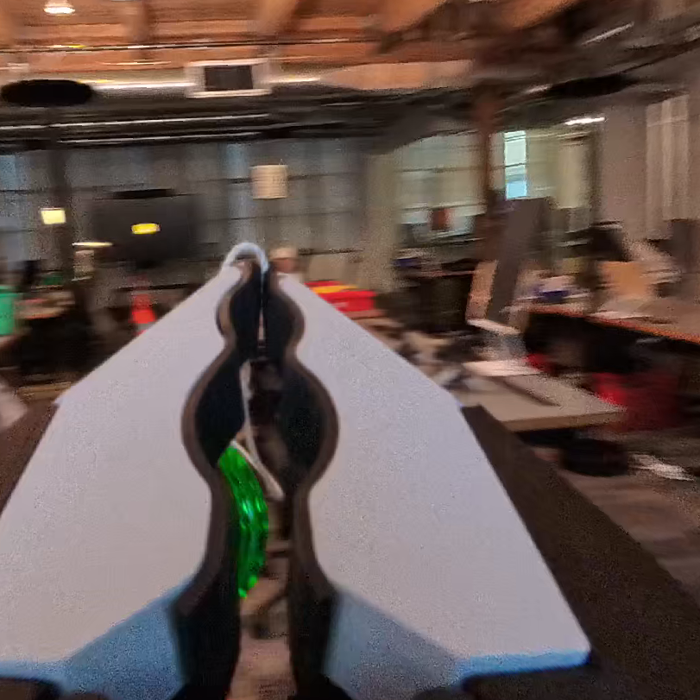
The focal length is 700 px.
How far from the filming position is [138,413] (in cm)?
9.1

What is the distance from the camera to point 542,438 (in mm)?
1941

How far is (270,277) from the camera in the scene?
127 millimetres

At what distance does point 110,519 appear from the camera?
0.249 ft

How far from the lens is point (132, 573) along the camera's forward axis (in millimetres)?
71

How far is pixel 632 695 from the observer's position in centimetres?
6.6

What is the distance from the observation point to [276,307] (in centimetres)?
12.1

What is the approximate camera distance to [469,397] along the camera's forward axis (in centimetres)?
213.8

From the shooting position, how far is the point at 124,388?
0.10 metres
